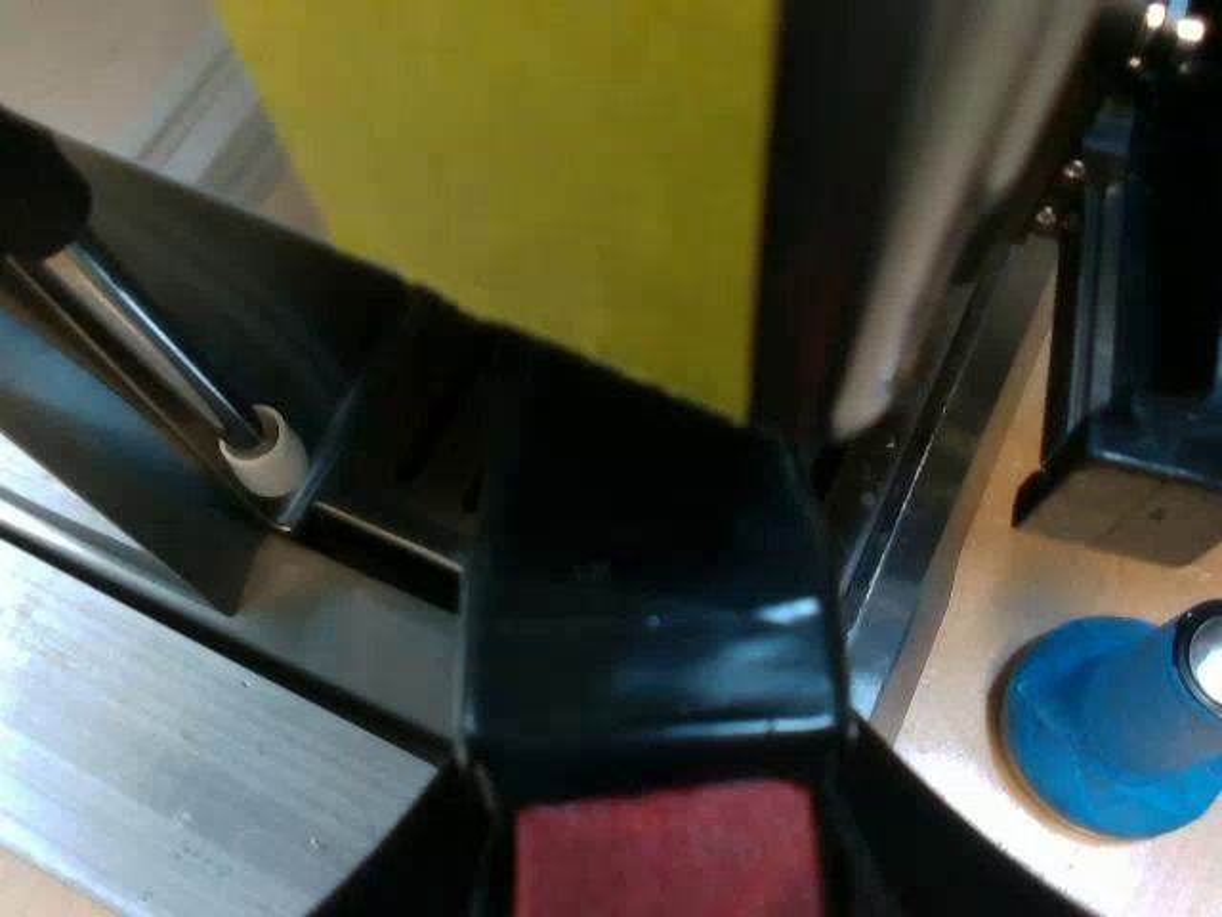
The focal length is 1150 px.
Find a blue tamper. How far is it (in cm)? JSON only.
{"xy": [1117, 717], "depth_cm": 24.2}
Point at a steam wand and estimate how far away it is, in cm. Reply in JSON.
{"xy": [153, 354], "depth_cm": 19.1}
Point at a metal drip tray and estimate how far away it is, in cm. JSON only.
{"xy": [172, 765], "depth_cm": 23.6}
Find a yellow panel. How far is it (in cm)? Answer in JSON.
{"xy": [535, 172], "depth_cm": 5.0}
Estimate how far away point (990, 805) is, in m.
0.274
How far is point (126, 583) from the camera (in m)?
0.250
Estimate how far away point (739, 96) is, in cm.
4.2
